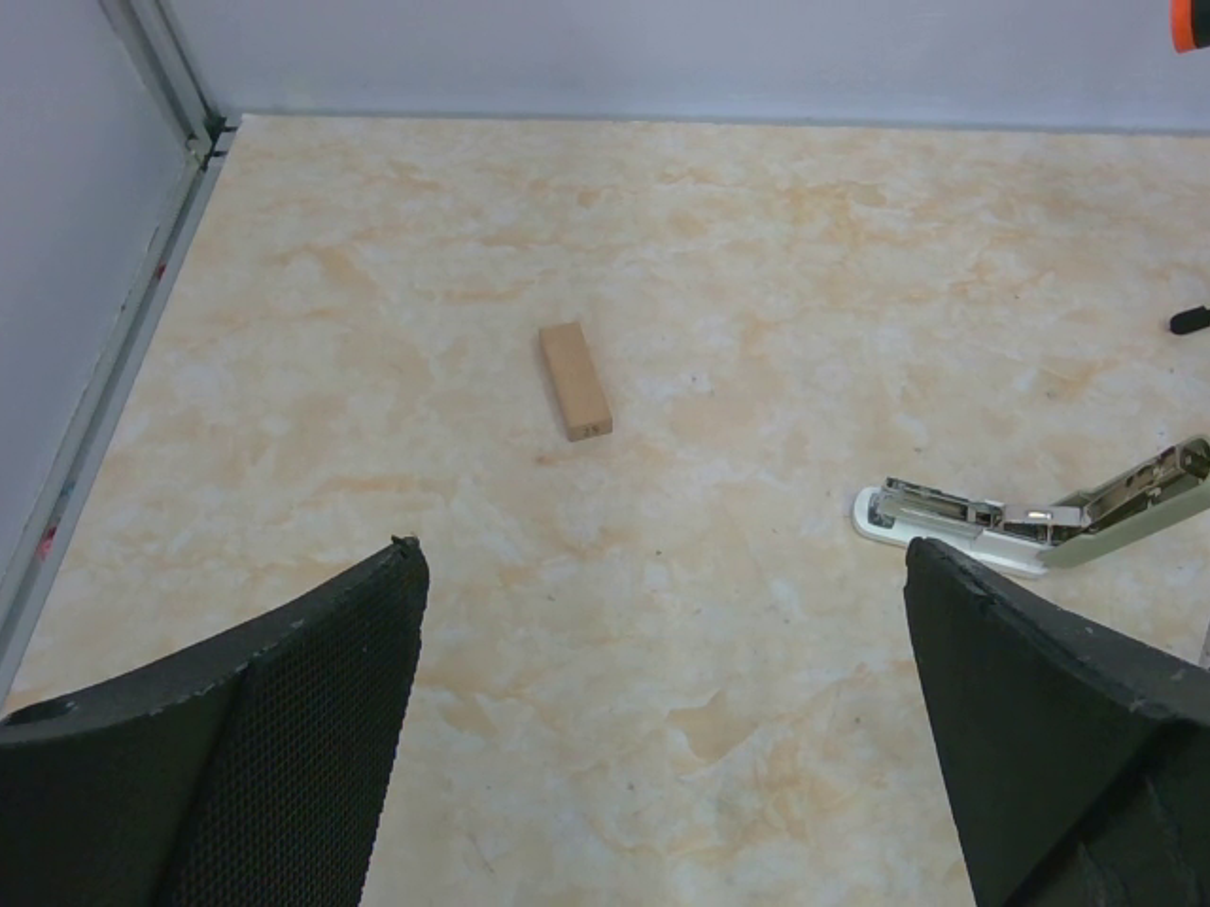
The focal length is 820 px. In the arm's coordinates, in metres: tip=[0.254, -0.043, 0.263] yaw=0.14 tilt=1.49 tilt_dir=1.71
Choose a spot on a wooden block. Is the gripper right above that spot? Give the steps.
Wooden block: at (579, 392)
Where the gripper would land: (641, 832)
Error right in the image ≈ -0.040 m
Error up in the image ≈ 0.227 m
Image right, in the arm's axes = (cos(yaw), sin(yaw)) = (cos(0.14), sin(0.14)) = (0.990, 0.140)
Image up, in the arm's axes = (-sin(yaw), cos(yaw)) = (-0.140, 0.990)
Move = error right · image right + error up · image up = -0.040 · (0.990, 0.140) + 0.227 · (-0.140, 0.990) = (-0.071, 0.219) m
Target = tip + move = (0.254, -0.043) + (-0.071, 0.219) = (0.183, 0.176) m
Length of the move = √((-0.071)² + 0.219²) = 0.230 m
Lined up (within 0.02 m)? 0.230 ≥ 0.02, so no
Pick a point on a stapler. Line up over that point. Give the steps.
Stapler: at (1023, 539)
Where the gripper would land: (641, 832)
Error right in the image ≈ 0.189 m
Error up in the image ≈ 0.132 m
Image right, in the arm's axes = (cos(yaw), sin(yaw)) = (cos(0.14), sin(0.14)) = (0.990, 0.140)
Image up, in the arm's axes = (-sin(yaw), cos(yaw)) = (-0.140, 0.990)
Move = error right · image right + error up · image up = 0.189 · (0.990, 0.140) + 0.132 · (-0.140, 0.990) = (0.169, 0.157) m
Target = tip + move = (0.254, -0.043) + (0.169, 0.157) = (0.423, 0.114) m
Length of the move = √(0.169² + 0.157²) = 0.231 m
Lined up already (within 0.02 m)? 0.231 ≥ 0.02, so no
